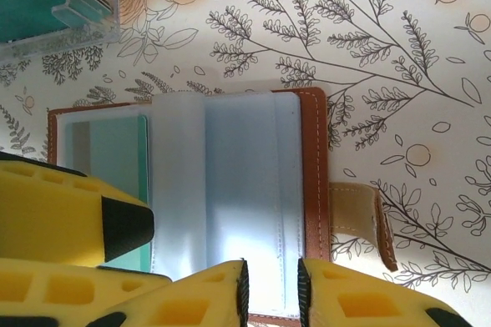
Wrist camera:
Input: Horizontally speaking, is the green card at pixel [118, 159] right of the tool tip?
Output: nope
